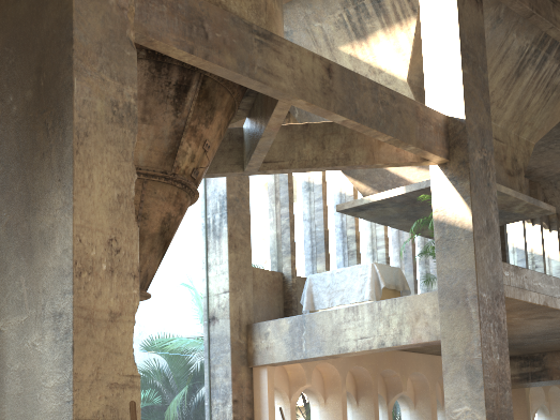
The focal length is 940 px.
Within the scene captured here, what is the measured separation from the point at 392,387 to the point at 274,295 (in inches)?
138

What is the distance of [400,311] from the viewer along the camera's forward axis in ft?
44.6

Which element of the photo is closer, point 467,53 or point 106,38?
point 106,38

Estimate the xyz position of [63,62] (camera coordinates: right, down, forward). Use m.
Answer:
(-1.66, -1.12, 7.37)

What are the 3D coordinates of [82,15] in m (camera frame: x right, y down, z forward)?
(-1.52, -1.48, 7.45)

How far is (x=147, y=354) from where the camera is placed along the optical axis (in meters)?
56.3

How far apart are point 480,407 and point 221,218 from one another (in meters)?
5.83

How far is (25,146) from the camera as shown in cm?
755

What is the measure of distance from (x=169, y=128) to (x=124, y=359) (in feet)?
13.4

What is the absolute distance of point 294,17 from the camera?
1639 centimetres

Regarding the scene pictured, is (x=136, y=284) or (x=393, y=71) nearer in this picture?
(x=136, y=284)

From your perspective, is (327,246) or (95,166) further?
(327,246)

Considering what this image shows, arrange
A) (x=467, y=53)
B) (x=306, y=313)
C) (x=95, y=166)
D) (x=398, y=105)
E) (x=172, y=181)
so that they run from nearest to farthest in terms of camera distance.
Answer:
(x=95, y=166) → (x=172, y=181) → (x=398, y=105) → (x=467, y=53) → (x=306, y=313)

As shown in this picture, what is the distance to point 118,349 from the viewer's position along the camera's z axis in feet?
22.9

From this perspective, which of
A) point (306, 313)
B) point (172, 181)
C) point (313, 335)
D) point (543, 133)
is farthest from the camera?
point (543, 133)

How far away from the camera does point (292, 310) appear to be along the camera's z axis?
16421 millimetres

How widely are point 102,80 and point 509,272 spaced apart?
8.02 m

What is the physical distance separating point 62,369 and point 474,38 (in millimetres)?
8924

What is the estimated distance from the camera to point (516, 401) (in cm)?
2183

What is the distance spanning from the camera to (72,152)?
7.09 m

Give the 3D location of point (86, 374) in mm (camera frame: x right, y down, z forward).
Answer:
(-1404, 1187, 6706)

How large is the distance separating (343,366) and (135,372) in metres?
10.1

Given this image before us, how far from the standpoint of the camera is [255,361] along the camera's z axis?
1534cm
